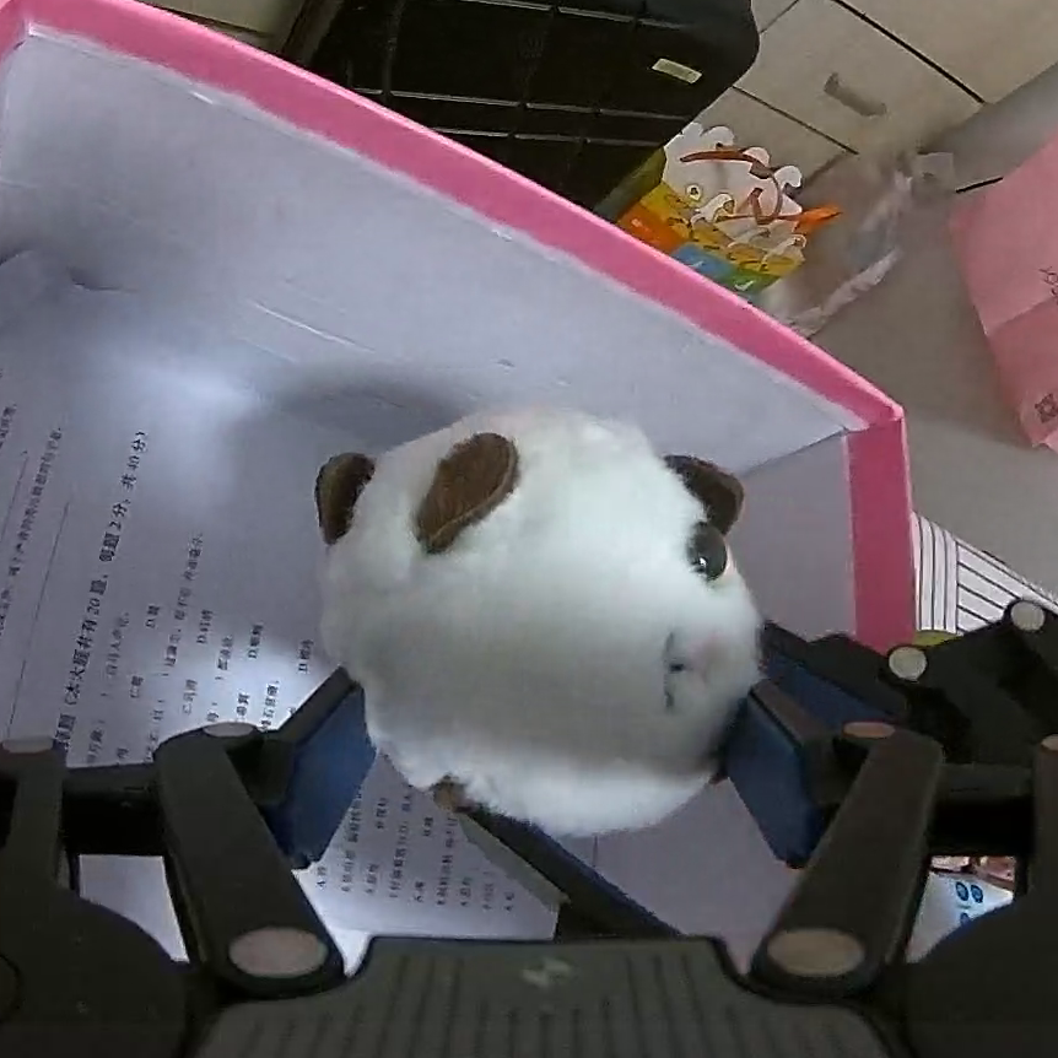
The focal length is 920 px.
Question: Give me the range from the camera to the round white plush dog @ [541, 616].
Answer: 14.3 cm

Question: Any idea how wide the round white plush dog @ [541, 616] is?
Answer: 7.5 cm

